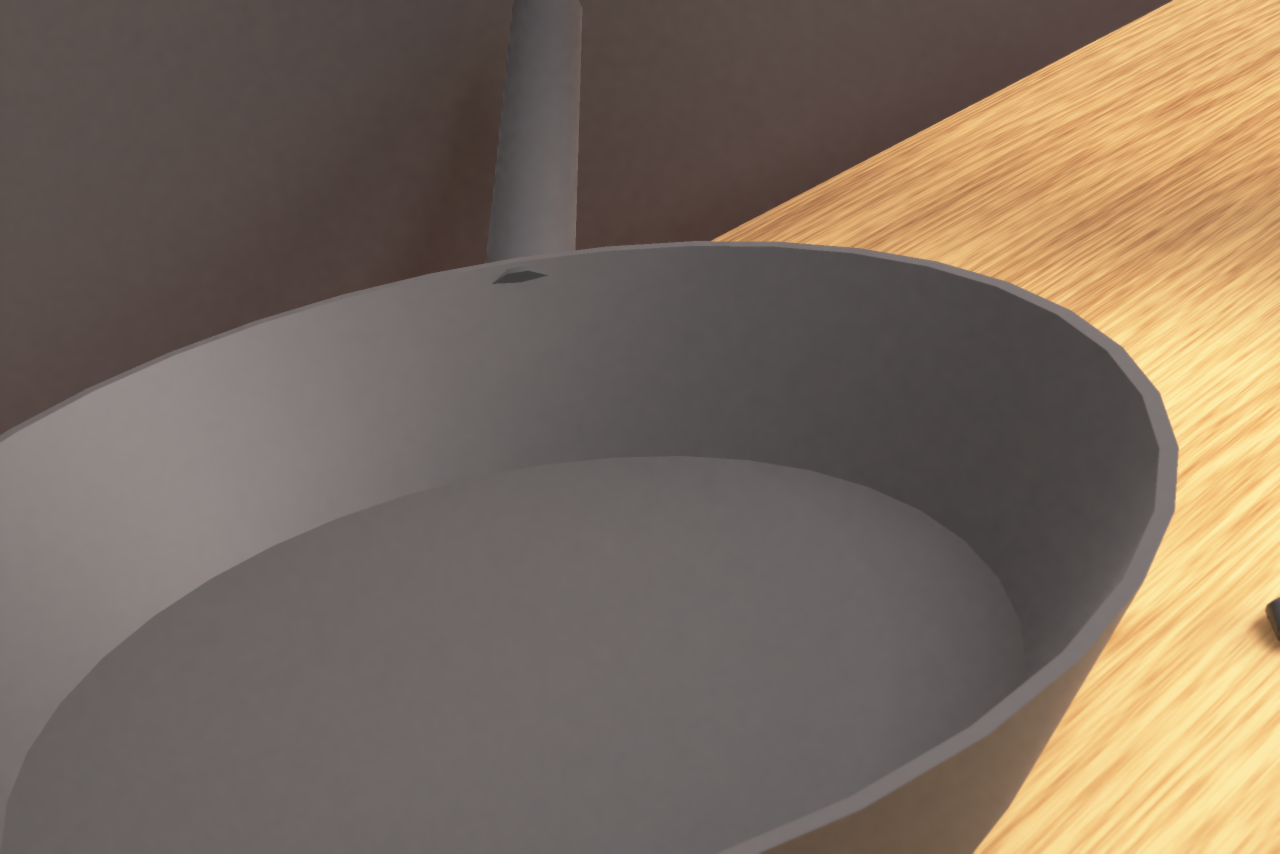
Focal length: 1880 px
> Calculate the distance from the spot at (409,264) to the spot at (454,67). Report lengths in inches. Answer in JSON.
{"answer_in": 2.5}
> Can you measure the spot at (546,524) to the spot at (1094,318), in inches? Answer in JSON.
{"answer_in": 6.0}
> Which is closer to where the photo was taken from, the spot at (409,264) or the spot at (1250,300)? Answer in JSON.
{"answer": "spot at (1250,300)"}
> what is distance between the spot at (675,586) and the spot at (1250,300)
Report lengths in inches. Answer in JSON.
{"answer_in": 7.0}
